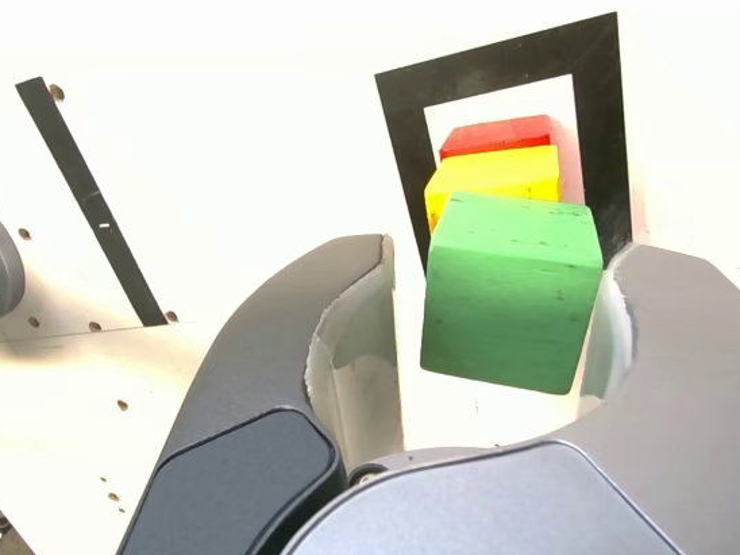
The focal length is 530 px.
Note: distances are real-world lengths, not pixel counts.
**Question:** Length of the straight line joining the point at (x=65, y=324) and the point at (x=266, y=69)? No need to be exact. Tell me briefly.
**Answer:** About 23 centimeters, straight-line.

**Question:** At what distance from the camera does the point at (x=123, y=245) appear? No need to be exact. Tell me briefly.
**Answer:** 31 centimeters.

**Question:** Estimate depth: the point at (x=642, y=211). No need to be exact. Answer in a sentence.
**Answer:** I'd estimate 22 centimeters.

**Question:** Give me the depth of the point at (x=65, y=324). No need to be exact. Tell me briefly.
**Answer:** About 36 centimeters from the camera.

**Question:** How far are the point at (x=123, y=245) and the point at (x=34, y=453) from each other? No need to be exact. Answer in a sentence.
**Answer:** It's about 25 centimeters.

